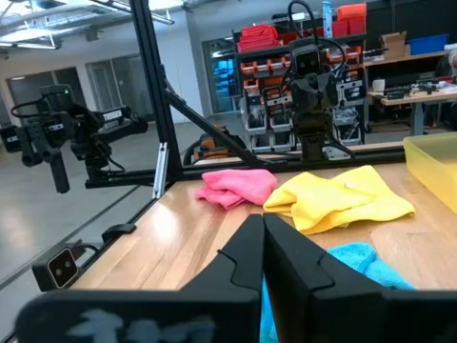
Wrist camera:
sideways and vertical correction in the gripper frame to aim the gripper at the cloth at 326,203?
It's 13.9 centimeters to the right and 16.1 centimeters down in the gripper's frame.

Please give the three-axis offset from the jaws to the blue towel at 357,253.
13.2 centimeters to the right, 15.2 centimeters down and 19.7 centimeters forward.

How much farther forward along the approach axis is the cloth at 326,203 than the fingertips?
34.2 centimeters.

